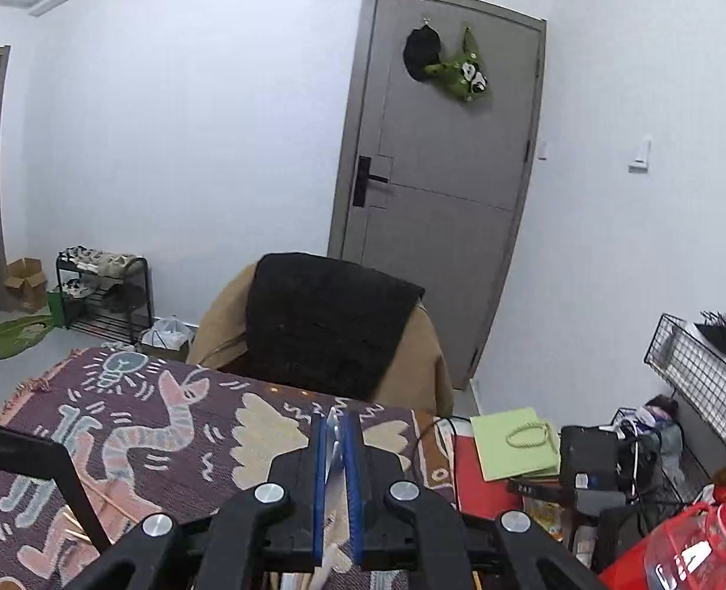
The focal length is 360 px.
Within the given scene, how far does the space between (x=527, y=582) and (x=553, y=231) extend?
1447mm

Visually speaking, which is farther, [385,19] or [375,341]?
[385,19]

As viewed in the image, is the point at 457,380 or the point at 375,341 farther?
the point at 457,380

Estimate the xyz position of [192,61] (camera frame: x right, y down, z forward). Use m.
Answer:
(-0.802, -1.194, 1.388)

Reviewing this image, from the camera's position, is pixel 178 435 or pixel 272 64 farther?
pixel 272 64

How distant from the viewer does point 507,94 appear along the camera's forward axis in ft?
4.622

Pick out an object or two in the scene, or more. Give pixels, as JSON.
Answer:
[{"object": "fork", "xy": [334, 473]}, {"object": "red-capped bottle", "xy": [686, 562]}]

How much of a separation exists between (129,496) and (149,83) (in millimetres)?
1938

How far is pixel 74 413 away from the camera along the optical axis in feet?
1.306

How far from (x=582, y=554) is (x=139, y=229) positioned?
2161 millimetres

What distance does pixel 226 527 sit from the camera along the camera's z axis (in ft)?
0.189

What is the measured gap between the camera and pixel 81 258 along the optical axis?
1.593 m

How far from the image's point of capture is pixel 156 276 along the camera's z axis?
1.809 meters

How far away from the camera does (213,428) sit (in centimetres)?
45.9

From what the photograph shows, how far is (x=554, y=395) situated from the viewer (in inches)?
41.14

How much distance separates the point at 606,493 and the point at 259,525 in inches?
16.65

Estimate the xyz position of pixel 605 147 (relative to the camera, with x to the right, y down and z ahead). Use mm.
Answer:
(773, -481, 893)

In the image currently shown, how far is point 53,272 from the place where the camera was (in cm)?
183.7
